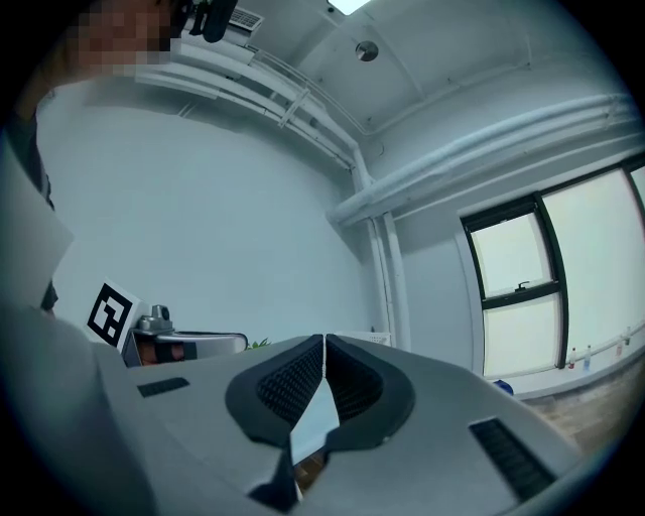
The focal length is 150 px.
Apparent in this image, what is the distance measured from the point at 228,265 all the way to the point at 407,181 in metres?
1.406

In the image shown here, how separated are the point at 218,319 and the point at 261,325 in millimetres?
273

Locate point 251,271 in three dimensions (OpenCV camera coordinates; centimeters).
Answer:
(-49.2, 8.9, 94.6)

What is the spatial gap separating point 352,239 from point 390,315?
96.4 cm

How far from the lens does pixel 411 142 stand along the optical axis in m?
1.301

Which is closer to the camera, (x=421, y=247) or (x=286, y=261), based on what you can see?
(x=286, y=261)

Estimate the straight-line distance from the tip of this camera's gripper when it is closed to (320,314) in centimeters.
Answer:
121.5

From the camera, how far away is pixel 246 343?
16.5 cm

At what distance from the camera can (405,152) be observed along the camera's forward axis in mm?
1351

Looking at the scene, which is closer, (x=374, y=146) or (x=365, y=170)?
(x=365, y=170)

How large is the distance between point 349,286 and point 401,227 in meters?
0.854

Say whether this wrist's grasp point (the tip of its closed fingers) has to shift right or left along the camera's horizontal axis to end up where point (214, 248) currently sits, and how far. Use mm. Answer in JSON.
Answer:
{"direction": "left", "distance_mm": 679}

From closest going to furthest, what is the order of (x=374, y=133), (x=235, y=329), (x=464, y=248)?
(x=235, y=329) < (x=464, y=248) < (x=374, y=133)

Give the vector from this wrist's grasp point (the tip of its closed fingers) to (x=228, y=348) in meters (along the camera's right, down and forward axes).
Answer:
(-0.108, 0.053, 0.039)

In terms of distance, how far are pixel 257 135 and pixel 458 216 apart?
6.824ft

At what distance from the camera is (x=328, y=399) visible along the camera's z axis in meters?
0.532

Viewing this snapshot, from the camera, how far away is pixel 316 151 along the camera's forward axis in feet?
5.941

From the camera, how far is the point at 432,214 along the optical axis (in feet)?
4.229

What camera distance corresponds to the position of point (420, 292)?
4.336ft

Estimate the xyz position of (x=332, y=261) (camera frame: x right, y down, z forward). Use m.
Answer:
(0.062, 0.033, 1.486)

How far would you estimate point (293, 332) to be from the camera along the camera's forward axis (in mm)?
1040

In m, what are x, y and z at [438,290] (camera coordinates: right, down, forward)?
(1.042, 0.300, 1.200)

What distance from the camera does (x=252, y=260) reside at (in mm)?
968

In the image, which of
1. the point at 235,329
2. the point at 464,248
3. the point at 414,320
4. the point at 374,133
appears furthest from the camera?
the point at 374,133

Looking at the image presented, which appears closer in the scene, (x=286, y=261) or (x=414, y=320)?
(x=286, y=261)

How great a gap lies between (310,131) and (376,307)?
1.994 meters

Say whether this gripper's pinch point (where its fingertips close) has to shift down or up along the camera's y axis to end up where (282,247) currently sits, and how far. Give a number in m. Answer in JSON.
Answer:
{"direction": "up", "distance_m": 0.137}
